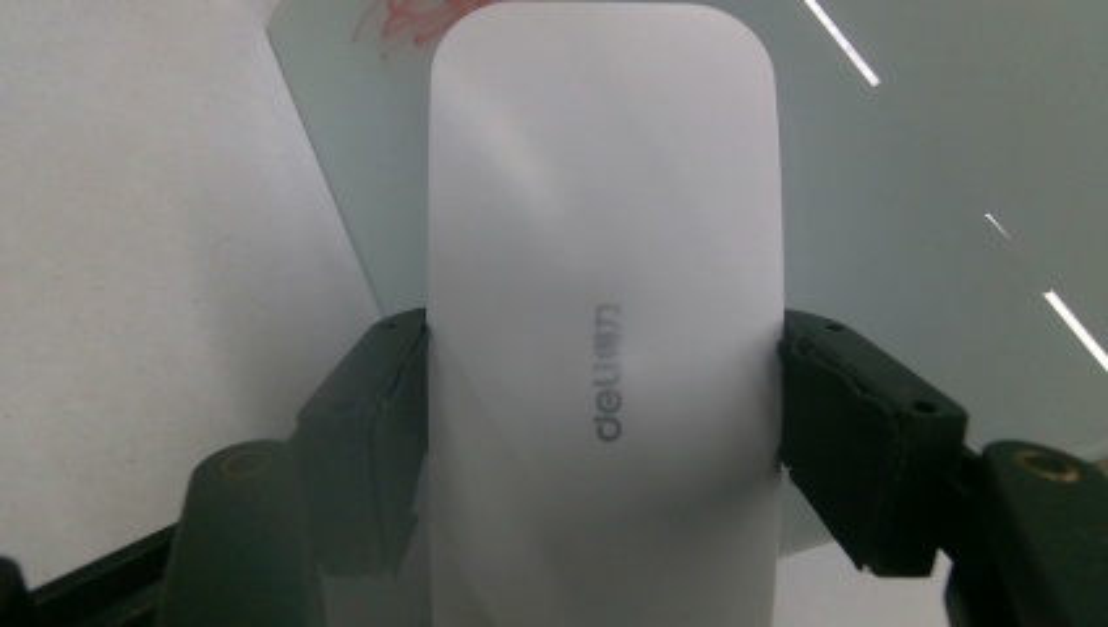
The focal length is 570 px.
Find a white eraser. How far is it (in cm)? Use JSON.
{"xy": [604, 301], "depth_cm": 8.6}
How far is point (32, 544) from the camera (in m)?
0.111
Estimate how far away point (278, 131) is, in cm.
18.2
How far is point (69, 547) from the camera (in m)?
0.113
